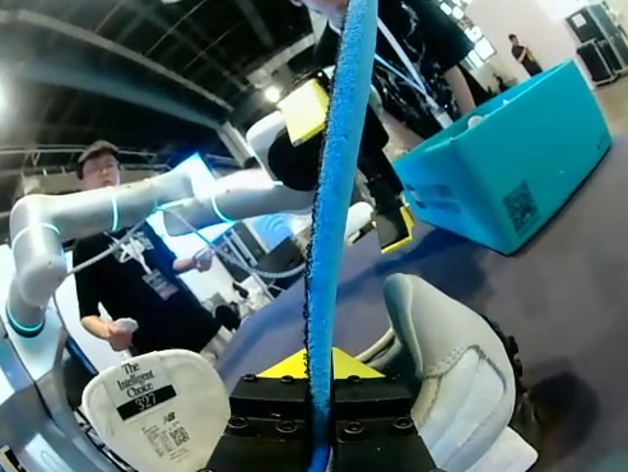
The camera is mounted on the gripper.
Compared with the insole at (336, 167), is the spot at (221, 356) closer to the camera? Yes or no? no
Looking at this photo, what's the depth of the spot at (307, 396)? 7.5 centimetres
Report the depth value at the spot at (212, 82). 527.0 centimetres
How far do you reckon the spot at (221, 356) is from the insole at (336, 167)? 79.3 centimetres
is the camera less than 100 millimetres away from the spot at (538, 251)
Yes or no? no
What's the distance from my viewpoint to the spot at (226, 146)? 650.0 centimetres
